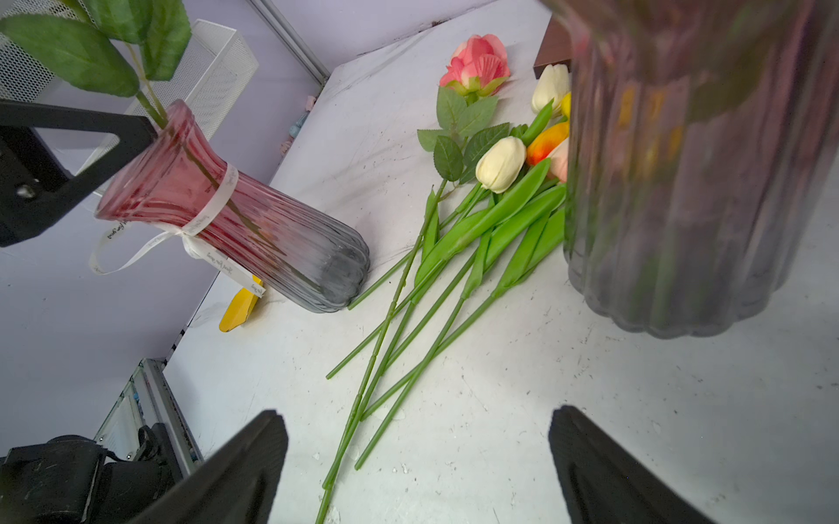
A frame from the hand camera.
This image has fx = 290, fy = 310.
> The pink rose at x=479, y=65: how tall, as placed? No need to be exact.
It stands 6 centimetres high.
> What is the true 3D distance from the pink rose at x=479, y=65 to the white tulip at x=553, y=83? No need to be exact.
About 9 centimetres apart.
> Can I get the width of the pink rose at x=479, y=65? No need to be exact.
Around 7 centimetres, I'd say.
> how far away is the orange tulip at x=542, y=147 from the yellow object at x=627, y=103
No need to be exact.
Best guess: 18 centimetres.
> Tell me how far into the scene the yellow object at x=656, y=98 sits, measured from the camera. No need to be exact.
Looks like 8 centimetres.
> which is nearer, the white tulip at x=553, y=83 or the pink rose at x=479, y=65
Closer: the white tulip
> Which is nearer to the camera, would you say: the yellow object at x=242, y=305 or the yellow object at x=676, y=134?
Pretty sure it's the yellow object at x=676, y=134.
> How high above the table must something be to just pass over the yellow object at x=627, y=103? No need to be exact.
Its top is 16 centimetres up.
